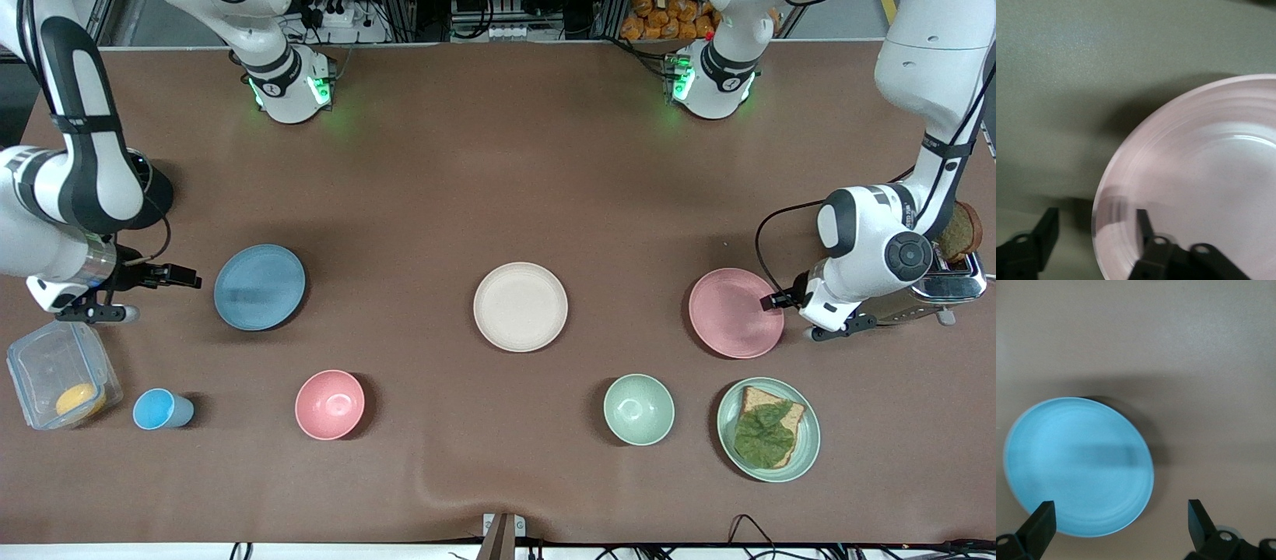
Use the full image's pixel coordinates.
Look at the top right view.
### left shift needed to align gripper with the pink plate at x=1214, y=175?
No.

